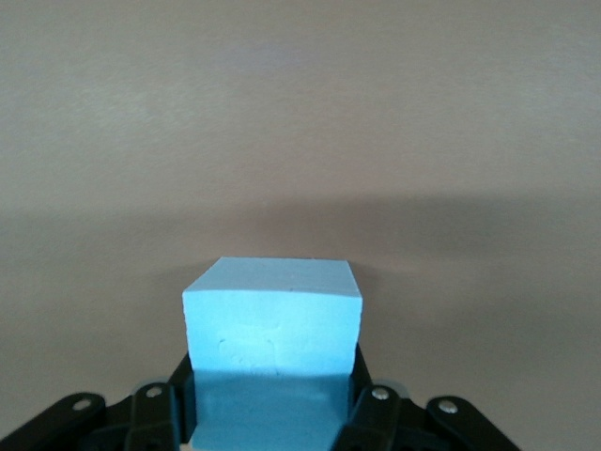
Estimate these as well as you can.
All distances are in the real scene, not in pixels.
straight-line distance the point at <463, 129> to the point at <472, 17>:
48 millimeters
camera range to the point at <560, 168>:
170 millimeters
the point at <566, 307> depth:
182 millimeters
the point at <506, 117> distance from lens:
167 millimeters
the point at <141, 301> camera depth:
183 millimeters
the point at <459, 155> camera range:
170 millimeters
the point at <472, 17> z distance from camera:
160 millimeters
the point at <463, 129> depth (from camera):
168 millimeters
